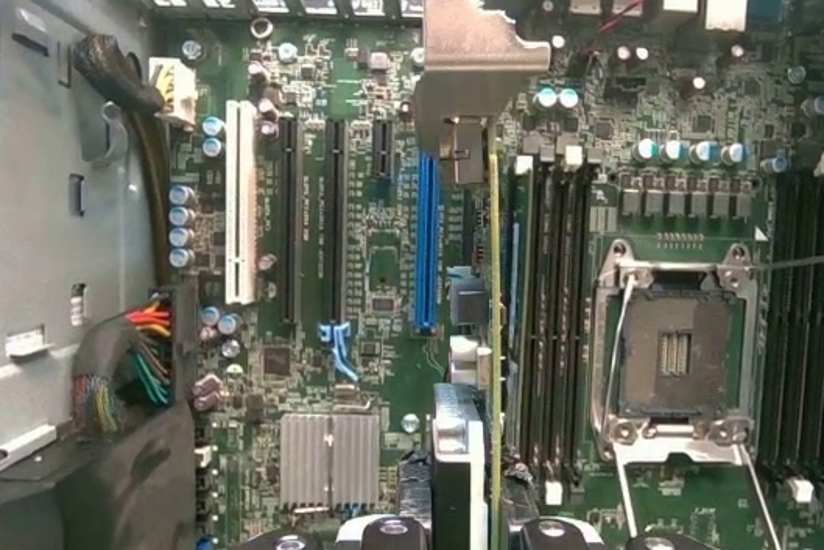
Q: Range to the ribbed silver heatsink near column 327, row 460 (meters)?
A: 0.280 meters
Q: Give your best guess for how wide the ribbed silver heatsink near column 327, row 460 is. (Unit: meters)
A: 0.045 meters
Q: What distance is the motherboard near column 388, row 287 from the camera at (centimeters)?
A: 27.9 centimeters
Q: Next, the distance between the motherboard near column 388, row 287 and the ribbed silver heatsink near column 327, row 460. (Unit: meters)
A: 0.084 meters
